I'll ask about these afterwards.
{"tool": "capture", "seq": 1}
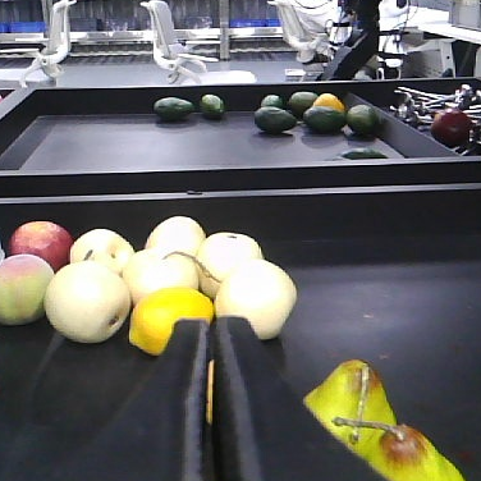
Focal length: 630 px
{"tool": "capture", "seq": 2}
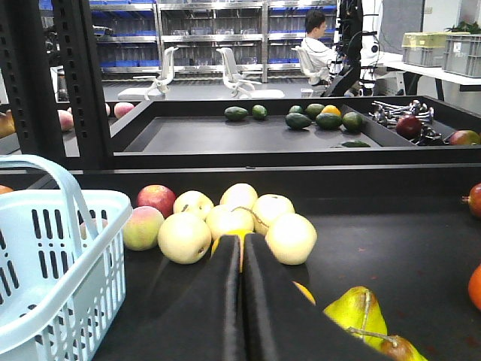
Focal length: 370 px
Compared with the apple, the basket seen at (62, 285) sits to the left in the photo.
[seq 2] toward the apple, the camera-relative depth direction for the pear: farther
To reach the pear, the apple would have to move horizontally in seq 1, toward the right.
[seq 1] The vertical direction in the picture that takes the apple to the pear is down.
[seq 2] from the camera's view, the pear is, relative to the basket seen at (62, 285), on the right.
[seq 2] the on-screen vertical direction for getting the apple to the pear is down
